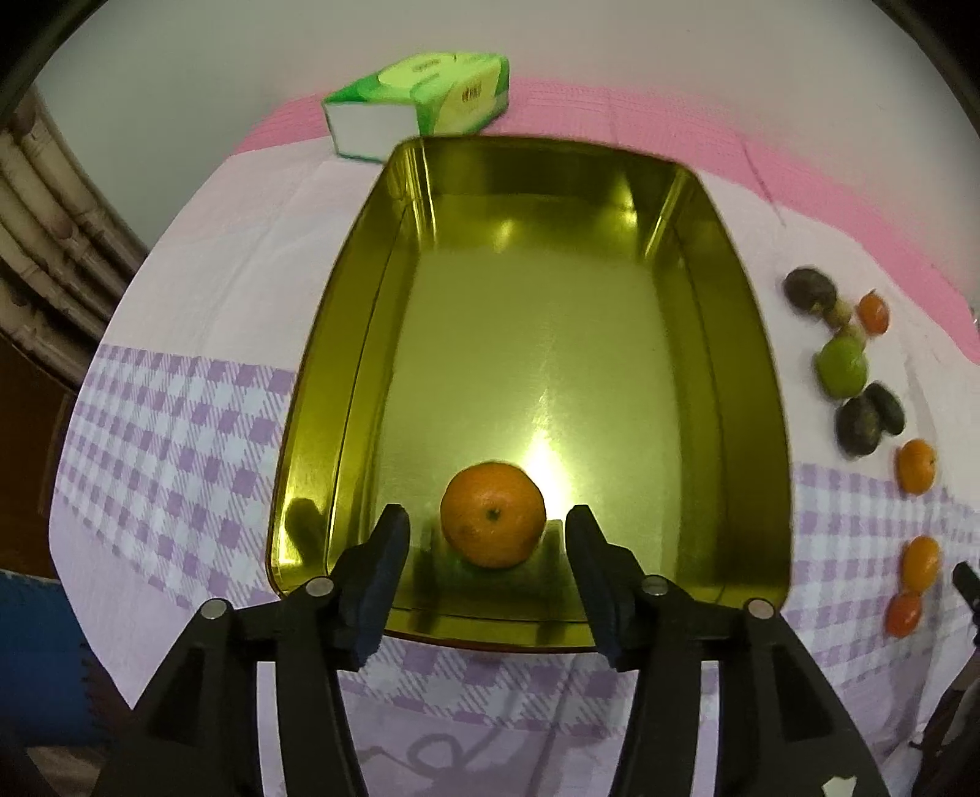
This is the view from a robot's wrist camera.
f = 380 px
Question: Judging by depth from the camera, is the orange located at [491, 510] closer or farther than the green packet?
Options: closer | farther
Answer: closer

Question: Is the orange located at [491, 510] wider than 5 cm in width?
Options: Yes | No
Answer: No

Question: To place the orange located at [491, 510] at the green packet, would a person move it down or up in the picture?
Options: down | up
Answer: up

